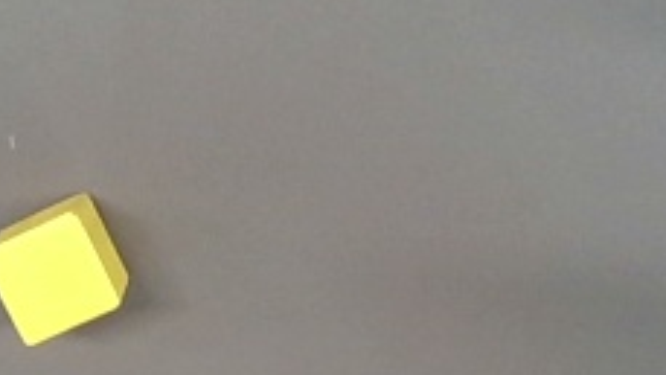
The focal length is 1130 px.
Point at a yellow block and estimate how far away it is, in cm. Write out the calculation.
Location: (53, 268)
Edge pixels: (0, 299), (112, 243)
Size in the image = sqrt((112 - 0)^2 + (299 - 243)^2) = 125 px
Physical size: about 5.7 cm
Depth = focal length * physical size / size in the image = 1130 * 5.7 / 125 = 51.5 cm
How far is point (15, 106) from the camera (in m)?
0.544
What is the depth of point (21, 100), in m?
0.543
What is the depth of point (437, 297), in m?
0.561
